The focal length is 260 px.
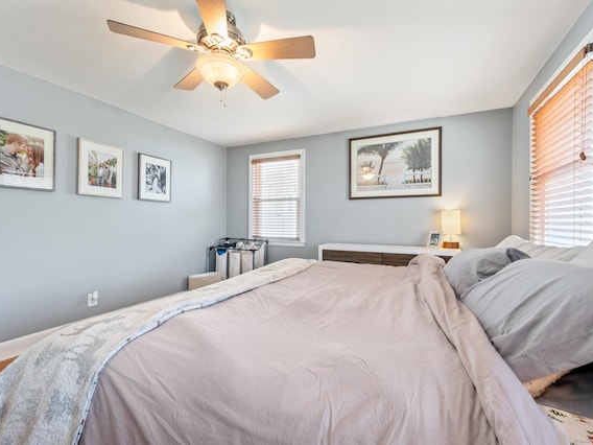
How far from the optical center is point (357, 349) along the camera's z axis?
2.91ft

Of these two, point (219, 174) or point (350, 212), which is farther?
point (219, 174)

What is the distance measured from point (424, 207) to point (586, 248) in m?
2.26

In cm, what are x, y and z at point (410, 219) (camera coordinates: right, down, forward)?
(148, -3, 343)

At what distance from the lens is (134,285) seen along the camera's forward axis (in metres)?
3.18

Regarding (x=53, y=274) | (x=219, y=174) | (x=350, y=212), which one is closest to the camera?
(x=53, y=274)

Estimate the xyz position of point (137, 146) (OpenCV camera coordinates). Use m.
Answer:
(-1.97, -0.93, 3.23)

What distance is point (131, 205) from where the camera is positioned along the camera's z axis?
3.17 meters

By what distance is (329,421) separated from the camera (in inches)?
24.0

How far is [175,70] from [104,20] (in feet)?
1.94

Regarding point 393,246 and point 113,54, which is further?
point 393,246

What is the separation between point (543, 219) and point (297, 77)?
2.48m

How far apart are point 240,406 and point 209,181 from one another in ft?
13.2

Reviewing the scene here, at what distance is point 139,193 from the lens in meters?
3.23

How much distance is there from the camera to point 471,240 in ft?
10.5

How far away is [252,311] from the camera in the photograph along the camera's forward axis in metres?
1.27

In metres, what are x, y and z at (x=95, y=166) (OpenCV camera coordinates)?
(-2.15, -0.60, 2.80)

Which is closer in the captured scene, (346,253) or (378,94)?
(378,94)

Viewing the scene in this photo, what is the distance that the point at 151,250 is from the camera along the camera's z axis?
340cm

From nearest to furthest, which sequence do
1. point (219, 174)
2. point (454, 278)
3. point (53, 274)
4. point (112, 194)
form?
1. point (454, 278)
2. point (53, 274)
3. point (112, 194)
4. point (219, 174)

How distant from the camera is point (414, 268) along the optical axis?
222 centimetres

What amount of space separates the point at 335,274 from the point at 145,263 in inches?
99.8

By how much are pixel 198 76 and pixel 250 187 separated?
2.48 metres
